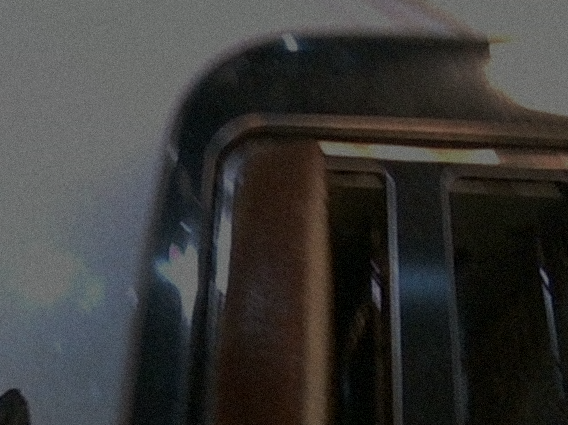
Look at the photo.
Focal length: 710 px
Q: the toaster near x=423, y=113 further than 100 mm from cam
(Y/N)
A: Y.
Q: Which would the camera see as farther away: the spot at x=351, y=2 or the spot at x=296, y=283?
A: spot at x=351, y=2
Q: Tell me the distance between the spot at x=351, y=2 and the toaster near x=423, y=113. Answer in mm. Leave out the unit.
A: 321
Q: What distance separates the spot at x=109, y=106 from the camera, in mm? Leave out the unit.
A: 461
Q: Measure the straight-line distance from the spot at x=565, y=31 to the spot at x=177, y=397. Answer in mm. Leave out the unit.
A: 434
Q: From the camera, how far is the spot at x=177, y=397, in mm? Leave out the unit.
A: 172
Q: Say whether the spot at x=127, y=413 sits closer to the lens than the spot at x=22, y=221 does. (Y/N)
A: Y.
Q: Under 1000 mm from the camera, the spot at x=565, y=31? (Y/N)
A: Y.
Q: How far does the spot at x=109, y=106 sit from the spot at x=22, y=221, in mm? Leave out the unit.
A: 98
